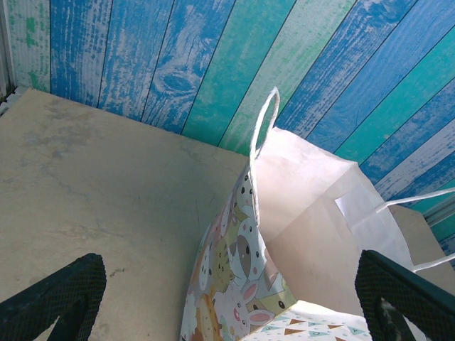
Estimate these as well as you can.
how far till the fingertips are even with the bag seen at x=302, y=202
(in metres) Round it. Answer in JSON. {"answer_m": 0.26}
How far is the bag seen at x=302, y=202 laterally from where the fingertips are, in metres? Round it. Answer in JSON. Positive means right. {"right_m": 0.10}
